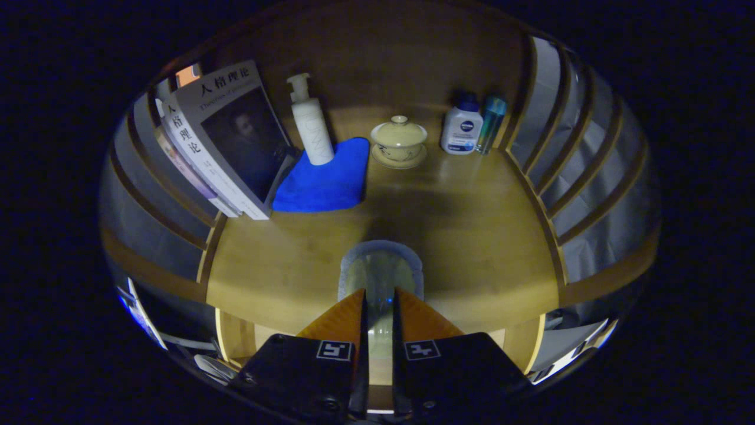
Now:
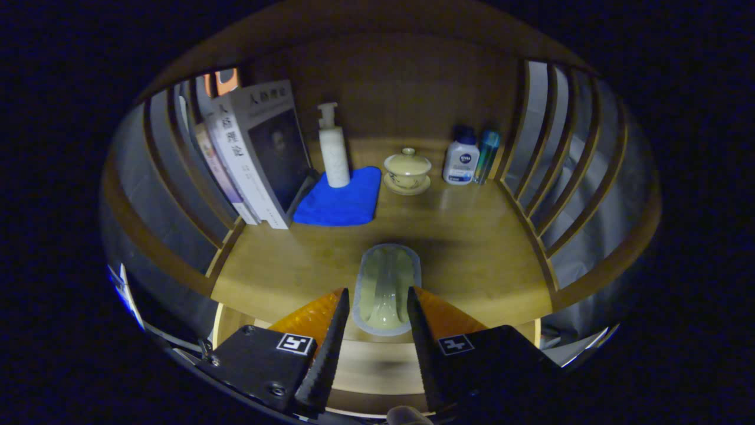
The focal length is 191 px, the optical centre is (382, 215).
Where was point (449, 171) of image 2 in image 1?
[448, 140]
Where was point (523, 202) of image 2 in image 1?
[533, 178]
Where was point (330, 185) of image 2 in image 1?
[312, 162]
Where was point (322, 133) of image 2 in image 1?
[295, 108]
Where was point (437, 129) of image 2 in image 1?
[432, 94]
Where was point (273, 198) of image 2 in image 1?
[245, 189]
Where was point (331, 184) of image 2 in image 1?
[313, 162]
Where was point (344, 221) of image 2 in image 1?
[328, 205]
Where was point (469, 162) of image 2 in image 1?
[471, 130]
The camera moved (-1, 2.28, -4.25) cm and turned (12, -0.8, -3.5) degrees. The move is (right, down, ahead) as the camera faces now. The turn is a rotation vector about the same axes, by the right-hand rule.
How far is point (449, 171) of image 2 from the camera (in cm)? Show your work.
In image 1: (448, 140)
Lens distortion: too large to triangulate
Depth by eye ≈ 34.4 cm
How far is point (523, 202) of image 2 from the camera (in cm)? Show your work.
In image 1: (533, 178)
Lens distortion: too large to triangulate
Depth by eye ≈ 27.8 cm
